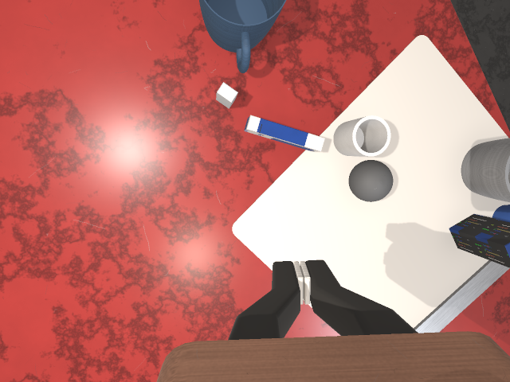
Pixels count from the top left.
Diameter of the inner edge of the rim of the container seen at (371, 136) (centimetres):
4.1 cm
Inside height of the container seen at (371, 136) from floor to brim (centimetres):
6.3 cm
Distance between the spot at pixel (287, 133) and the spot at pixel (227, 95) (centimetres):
8.7 cm
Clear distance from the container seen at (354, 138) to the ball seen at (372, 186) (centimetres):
0.8 cm
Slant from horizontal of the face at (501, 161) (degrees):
90 degrees
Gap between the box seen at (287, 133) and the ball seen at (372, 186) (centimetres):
5.4 cm
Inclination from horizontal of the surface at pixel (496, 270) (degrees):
0 degrees
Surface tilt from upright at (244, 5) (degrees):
90 degrees
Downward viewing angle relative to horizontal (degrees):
80 degrees
